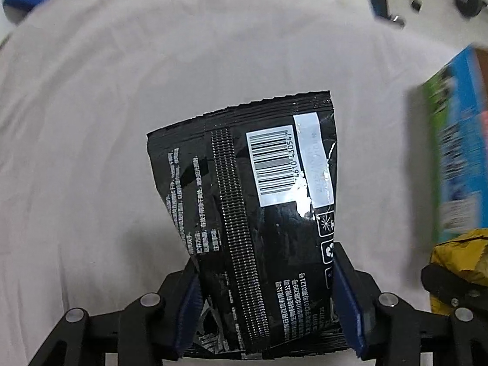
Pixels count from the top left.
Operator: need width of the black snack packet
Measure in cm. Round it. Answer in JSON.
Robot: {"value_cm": 6}
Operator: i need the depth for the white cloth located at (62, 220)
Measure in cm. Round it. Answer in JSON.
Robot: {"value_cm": 25}
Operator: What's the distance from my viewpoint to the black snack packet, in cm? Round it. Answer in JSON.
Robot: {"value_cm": 10}
